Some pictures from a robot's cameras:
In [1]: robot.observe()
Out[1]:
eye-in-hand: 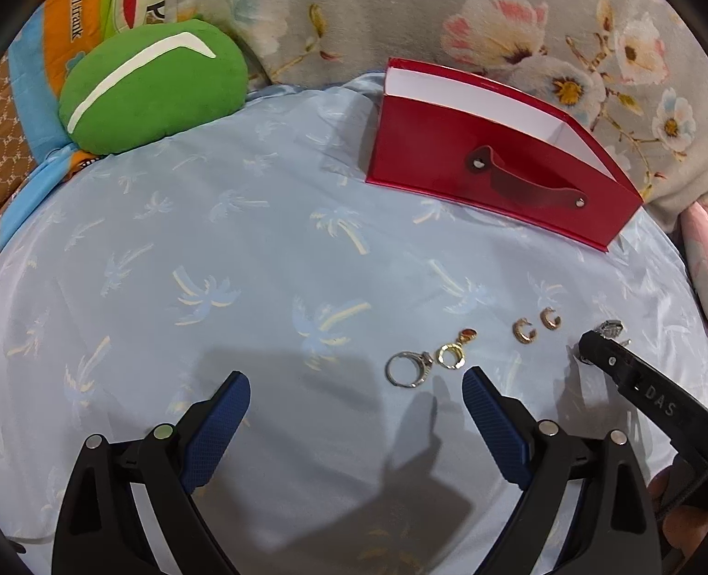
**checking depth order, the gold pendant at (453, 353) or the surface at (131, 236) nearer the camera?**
gold pendant at (453, 353)

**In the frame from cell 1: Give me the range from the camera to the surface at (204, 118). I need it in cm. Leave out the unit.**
34.6

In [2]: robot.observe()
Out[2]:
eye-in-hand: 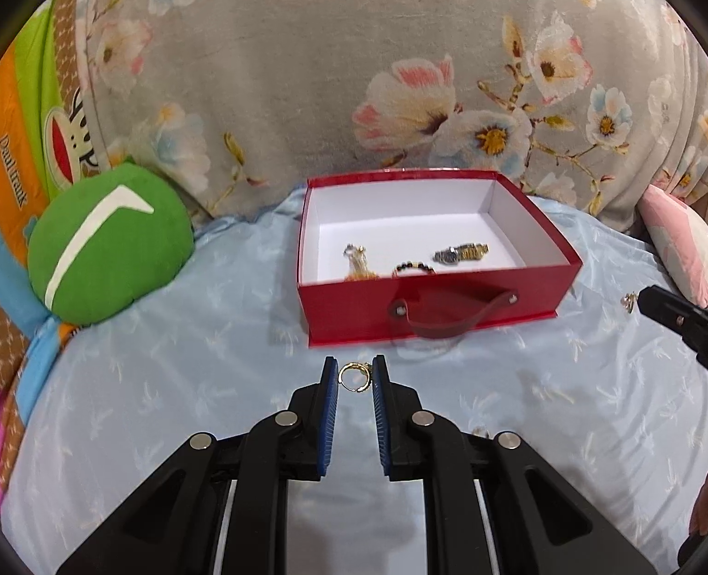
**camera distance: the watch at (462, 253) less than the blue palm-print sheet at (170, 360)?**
Nope

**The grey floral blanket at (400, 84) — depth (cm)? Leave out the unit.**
36.8

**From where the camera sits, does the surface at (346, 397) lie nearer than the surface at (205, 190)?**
Yep

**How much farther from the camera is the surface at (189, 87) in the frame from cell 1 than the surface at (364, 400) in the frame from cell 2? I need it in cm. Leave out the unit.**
5.4

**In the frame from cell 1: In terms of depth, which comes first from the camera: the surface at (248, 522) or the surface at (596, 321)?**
surface at (248, 522)

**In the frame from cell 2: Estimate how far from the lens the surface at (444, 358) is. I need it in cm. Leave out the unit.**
28.3

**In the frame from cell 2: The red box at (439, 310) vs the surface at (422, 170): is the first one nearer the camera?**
Yep

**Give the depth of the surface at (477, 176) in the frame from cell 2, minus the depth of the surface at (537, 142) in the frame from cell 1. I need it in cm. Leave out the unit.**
23.7

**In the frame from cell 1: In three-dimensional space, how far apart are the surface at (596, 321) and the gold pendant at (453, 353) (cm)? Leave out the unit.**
16.0

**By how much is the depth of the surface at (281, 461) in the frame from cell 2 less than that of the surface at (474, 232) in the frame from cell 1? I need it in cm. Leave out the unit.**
16.7

